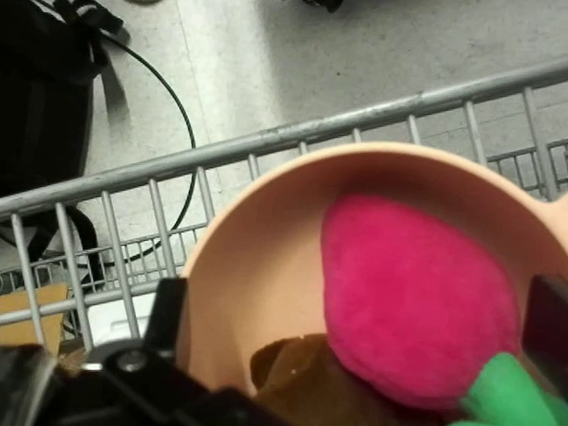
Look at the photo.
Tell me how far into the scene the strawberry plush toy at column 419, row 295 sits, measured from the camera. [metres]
0.165 m

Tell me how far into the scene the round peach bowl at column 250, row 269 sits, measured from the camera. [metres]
0.199 m

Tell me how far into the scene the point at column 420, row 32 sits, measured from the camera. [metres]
0.913 m

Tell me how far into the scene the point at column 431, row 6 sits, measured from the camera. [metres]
0.911 m

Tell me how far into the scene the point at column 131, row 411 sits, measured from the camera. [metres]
0.104 m

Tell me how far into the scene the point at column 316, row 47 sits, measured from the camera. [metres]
0.935 m

